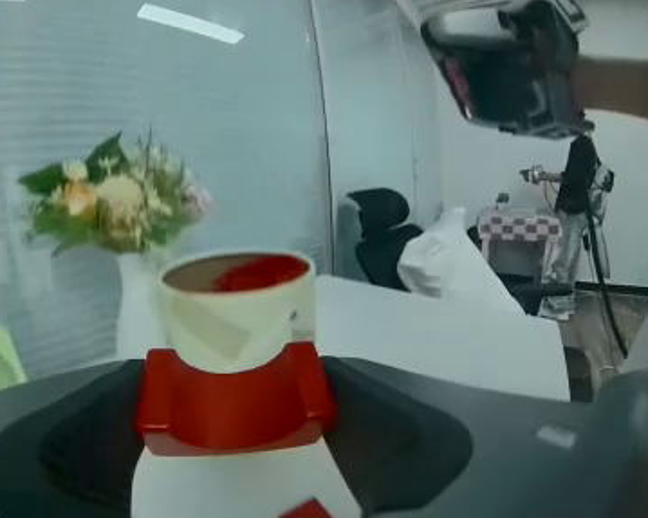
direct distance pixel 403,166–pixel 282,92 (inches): 41.9
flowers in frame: yes
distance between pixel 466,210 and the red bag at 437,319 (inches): red bag not found
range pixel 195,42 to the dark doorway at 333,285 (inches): not in frame
